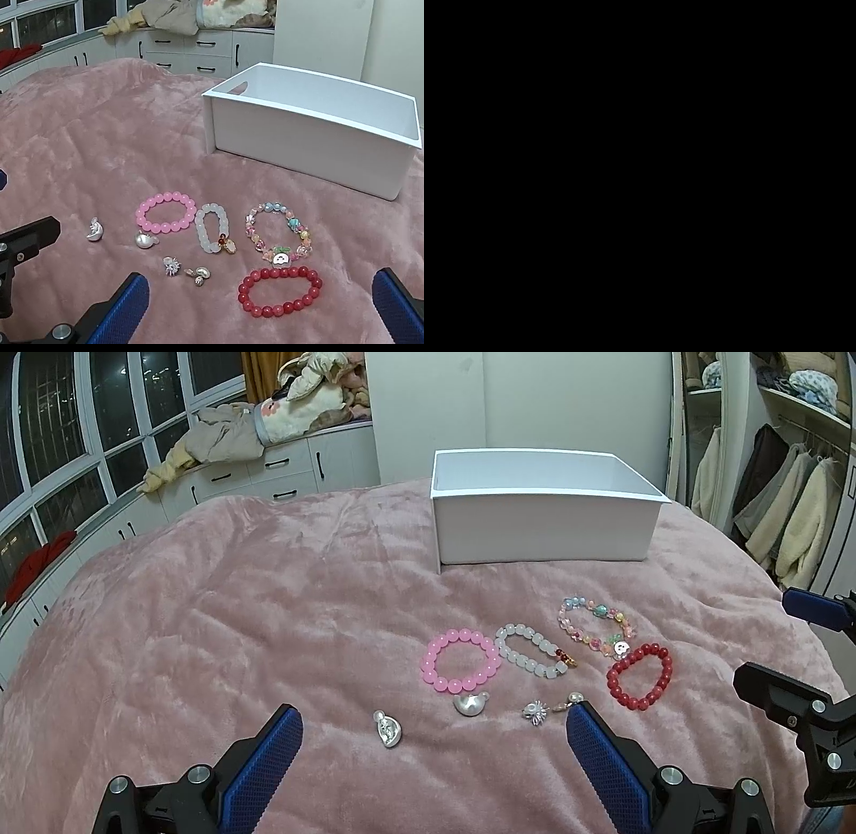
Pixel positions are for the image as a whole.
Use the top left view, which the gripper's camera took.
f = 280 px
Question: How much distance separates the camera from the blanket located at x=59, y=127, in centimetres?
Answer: 50.5 cm

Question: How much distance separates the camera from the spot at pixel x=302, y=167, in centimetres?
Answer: 36.4 cm

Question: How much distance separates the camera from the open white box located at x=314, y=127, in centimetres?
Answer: 31.6 cm

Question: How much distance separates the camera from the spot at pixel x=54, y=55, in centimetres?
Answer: 154.5 cm

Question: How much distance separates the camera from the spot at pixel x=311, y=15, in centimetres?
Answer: 91.2 cm

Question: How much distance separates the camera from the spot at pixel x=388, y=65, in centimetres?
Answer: 92.8 cm

